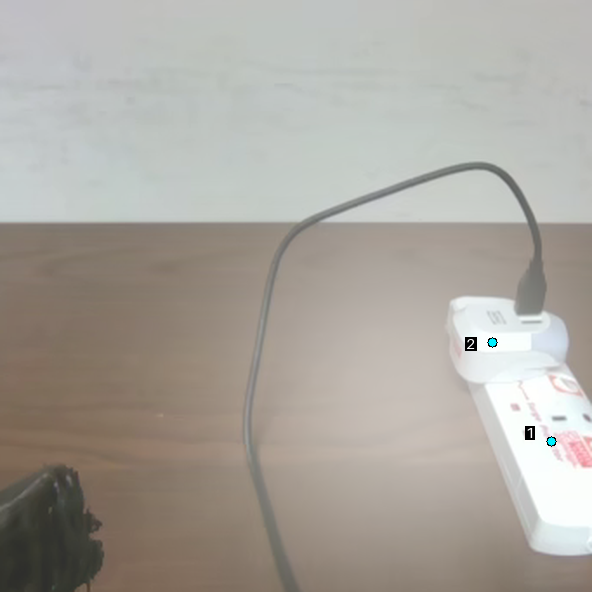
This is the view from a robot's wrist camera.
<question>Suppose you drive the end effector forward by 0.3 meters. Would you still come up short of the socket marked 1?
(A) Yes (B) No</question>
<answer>(B) No</answer>
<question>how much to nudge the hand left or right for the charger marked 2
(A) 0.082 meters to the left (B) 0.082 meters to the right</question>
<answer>(B) 0.082 meters to the right</answer>
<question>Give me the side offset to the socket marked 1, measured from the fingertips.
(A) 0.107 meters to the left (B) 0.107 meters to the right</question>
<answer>(B) 0.107 meters to the right</answer>
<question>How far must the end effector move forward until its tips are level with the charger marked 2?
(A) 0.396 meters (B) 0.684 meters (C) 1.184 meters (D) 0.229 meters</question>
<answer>(D) 0.229 meters</answer>
